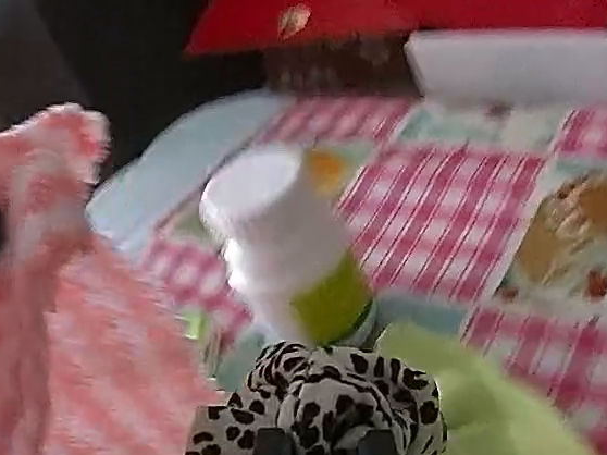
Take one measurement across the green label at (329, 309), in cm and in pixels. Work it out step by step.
Actual size ~ 3.7 cm
Endpoints: (304, 330), (364, 281)
Size in pixels = sqrt((364 - 304)**2 + (330 - 281)**2) = 77 px
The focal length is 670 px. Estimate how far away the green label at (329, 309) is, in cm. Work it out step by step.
Depth = focal length * actual size / size in pixels = 670 * 3.7 / 77 = 32.2 cm
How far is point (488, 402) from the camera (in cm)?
27.0
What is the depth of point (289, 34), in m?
0.631
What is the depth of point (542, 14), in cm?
44.7
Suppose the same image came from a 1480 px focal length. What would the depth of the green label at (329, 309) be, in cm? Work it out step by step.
Depth = focal length * actual size / size in pixels = 1480 * 3.7 / 77 = 71.1 cm
